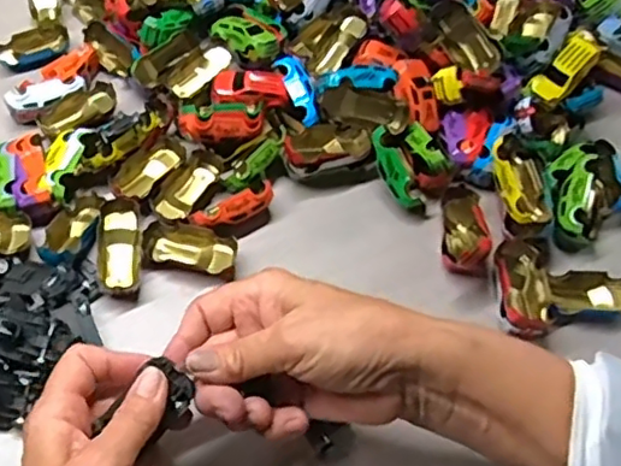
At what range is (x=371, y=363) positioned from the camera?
1.100 feet

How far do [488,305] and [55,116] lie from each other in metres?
0.346

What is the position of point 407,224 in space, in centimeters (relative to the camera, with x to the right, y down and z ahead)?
(6.9, -0.7, 51.3)

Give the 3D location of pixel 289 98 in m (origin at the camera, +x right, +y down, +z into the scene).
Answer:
(-0.017, -0.104, 0.522)

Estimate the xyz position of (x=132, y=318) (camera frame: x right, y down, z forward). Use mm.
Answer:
(-116, 56, 438)

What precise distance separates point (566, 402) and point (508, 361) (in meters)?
0.034

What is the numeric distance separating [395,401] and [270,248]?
173 millimetres

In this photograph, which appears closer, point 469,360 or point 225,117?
point 469,360

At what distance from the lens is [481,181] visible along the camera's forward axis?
526mm

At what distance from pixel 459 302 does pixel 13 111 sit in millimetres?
356

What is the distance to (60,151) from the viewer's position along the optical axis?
0.467 m

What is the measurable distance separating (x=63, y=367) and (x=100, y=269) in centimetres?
10.8

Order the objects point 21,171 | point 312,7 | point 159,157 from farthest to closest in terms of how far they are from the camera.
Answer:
point 312,7 → point 159,157 → point 21,171

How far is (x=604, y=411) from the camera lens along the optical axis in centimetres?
35.3

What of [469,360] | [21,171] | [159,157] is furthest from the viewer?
[159,157]

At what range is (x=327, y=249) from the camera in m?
0.499

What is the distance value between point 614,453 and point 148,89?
39.3cm

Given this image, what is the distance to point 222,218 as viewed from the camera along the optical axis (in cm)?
46.7

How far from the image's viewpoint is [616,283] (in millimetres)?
491

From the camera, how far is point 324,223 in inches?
19.81

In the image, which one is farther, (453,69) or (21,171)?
(453,69)

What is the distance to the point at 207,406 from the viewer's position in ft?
1.129
